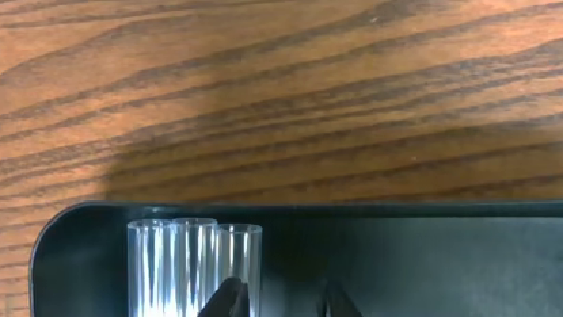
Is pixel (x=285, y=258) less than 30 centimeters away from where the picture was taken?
Yes.

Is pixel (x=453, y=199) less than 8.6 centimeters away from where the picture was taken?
No.

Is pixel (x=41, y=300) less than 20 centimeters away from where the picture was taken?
Yes.

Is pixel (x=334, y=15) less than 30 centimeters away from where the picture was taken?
Yes.

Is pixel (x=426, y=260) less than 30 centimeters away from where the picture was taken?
Yes.

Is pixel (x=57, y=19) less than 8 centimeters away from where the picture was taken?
No.

